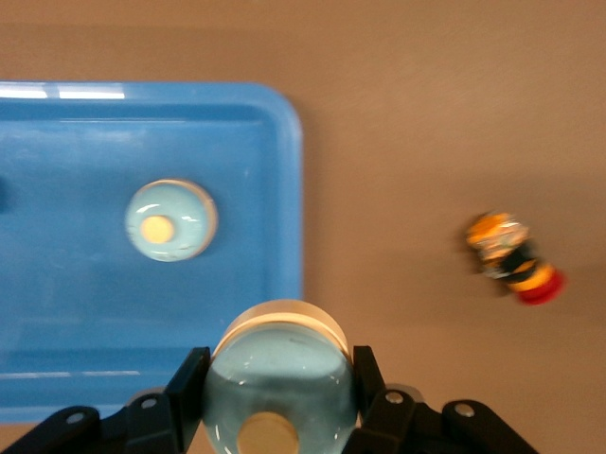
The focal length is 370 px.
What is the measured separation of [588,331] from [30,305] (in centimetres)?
49.3

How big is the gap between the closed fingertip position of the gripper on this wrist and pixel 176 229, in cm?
13.5

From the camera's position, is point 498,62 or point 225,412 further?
point 498,62

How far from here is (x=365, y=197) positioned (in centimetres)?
29.7

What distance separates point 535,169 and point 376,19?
0.574 ft

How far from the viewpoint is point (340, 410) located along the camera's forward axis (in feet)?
0.41

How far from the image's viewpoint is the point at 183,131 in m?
0.28

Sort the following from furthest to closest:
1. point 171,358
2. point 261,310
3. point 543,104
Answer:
point 171,358 > point 543,104 > point 261,310

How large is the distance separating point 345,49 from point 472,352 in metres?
0.28

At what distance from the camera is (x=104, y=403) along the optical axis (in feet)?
0.99

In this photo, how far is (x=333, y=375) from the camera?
12.7cm

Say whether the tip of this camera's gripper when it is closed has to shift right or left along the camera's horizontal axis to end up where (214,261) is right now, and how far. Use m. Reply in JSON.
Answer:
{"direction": "left", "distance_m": 0.064}

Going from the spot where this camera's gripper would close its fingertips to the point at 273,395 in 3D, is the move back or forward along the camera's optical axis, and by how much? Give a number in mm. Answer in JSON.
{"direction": "back", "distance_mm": 41}

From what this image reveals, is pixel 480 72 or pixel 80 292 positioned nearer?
pixel 480 72

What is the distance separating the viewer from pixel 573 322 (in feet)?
1.09

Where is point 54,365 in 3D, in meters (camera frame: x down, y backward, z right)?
(0.119, -0.315, -0.218)

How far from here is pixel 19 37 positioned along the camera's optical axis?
0.848ft

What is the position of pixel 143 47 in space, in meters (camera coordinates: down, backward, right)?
(-0.131, -0.263, -0.117)

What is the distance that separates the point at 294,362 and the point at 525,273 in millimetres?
240

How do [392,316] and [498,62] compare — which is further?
[392,316]

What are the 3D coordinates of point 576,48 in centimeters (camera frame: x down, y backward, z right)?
(-13.7, -27.7, 20.7)

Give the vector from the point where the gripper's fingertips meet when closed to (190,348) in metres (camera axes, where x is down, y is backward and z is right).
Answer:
(0.045, -0.155, -0.089)

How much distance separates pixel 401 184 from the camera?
11.64 inches

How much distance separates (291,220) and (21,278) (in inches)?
9.03

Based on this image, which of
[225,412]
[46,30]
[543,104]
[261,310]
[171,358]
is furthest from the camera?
[171,358]

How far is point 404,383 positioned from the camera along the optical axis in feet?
1.11

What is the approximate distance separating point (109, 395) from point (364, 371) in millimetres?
272
